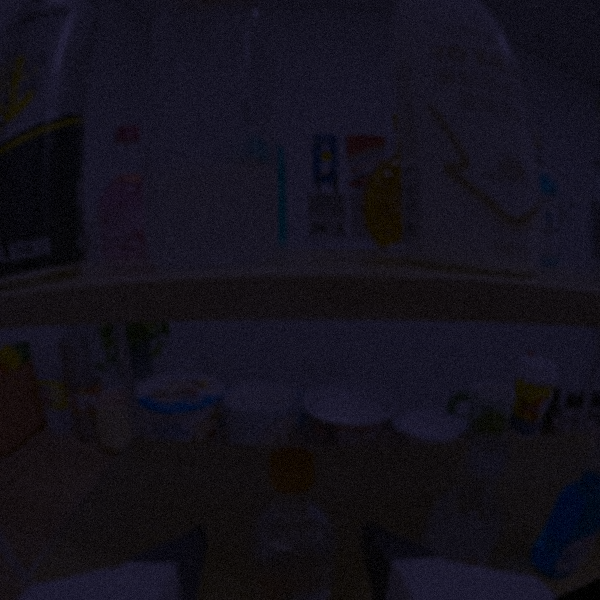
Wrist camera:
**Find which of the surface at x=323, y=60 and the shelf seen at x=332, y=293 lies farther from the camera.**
The surface at x=323, y=60

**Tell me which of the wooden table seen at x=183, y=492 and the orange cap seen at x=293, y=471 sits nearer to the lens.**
The orange cap

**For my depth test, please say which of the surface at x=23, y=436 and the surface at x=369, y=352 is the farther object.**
The surface at x=369, y=352

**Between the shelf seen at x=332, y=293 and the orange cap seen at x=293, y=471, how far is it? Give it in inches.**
Roughly 2.9 in

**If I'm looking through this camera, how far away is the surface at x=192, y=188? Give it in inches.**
Roughly 4.1 in

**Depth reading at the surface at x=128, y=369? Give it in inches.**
Roughly 11.9 in

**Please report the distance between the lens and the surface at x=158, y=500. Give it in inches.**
Roughly 8.8 in

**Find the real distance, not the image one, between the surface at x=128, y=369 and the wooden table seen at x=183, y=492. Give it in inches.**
Roughly 4.9 in

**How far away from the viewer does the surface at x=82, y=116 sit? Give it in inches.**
Roughly 4.9 in

